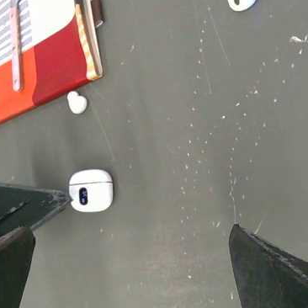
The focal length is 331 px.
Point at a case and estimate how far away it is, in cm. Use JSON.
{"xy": [92, 191], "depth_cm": 34.3}
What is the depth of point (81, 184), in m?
0.350
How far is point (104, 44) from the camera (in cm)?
36.5
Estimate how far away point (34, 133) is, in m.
0.428
